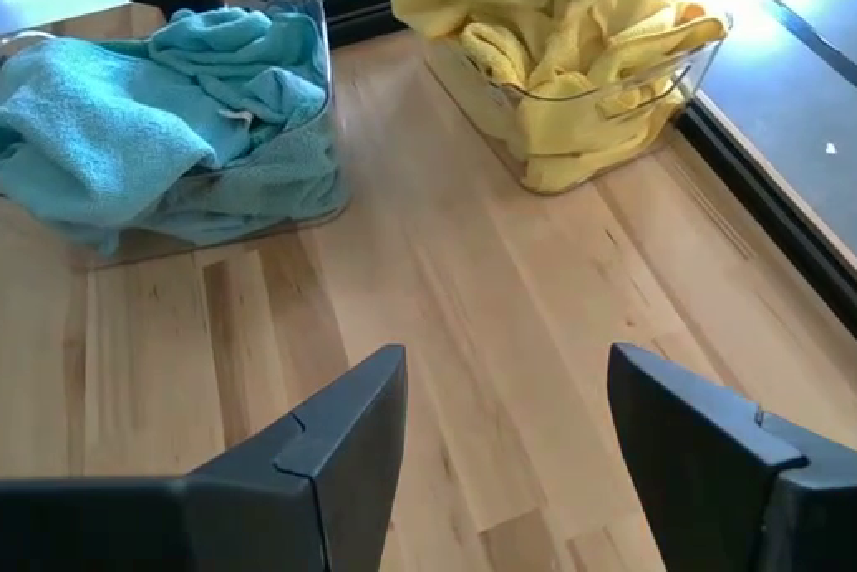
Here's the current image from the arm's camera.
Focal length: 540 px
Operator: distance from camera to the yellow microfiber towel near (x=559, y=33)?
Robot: 0.363 m.
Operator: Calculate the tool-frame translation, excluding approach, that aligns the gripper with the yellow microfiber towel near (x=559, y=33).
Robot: Right: 0.052 m, up: 0.081 m.
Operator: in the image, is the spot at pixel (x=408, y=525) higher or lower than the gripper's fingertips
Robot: Lower.
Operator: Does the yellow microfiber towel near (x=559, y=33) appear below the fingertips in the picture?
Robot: No.
